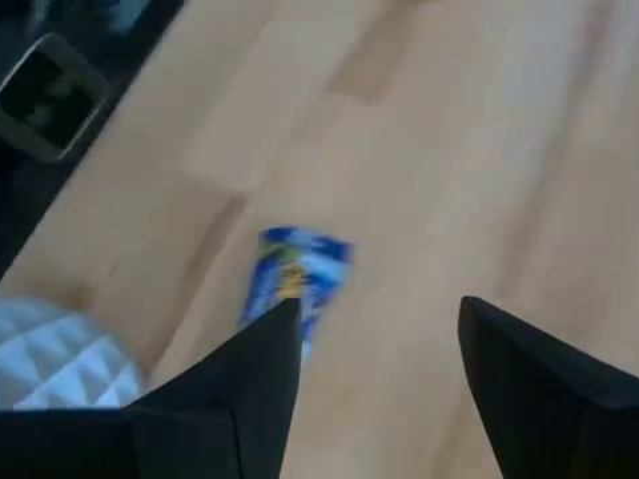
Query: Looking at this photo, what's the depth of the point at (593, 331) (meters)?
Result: 0.18 meters.
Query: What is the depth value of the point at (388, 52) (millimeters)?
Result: 230 millimeters.
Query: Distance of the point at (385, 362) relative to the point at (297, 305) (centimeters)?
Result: 10 centimeters.
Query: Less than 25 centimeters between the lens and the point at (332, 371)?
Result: Yes.
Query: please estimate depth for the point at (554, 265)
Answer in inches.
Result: 7 inches.
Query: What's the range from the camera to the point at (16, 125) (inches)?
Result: 8 inches.
